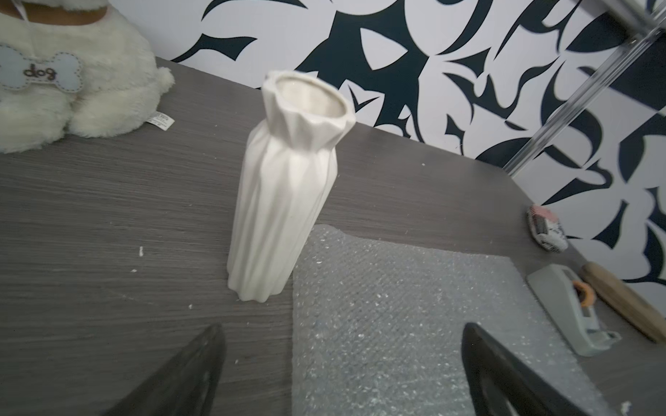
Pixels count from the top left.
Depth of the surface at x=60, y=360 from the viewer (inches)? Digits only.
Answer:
6.2
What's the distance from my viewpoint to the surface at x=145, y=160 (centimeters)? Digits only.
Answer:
28.1
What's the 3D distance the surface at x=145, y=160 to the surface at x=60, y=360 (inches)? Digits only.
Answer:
7.6
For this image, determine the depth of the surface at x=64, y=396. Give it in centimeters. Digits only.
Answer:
14.9
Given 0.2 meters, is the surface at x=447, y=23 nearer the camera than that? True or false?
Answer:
false
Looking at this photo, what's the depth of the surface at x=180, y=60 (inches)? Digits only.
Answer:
17.4
